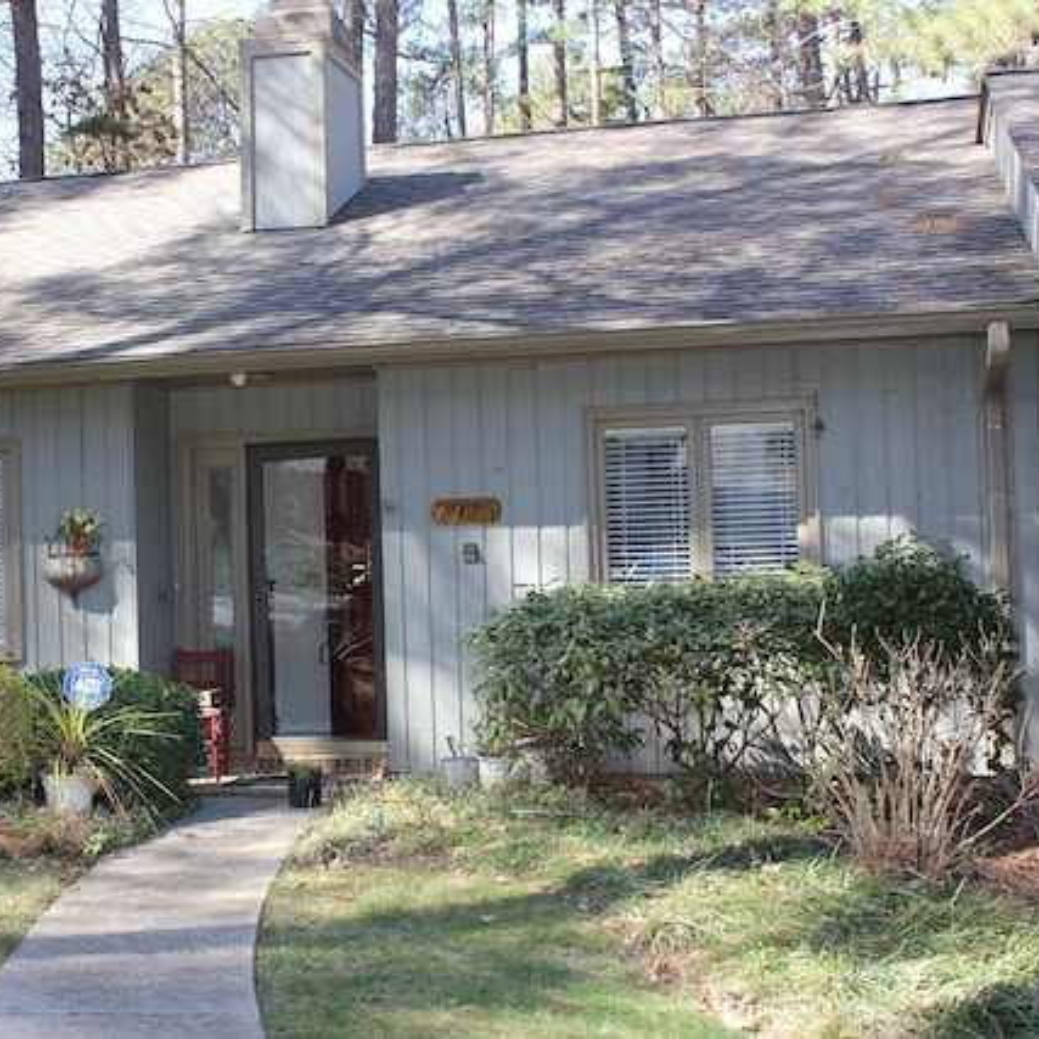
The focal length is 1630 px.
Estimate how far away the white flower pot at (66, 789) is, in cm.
833.6
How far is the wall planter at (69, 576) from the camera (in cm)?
1007.8
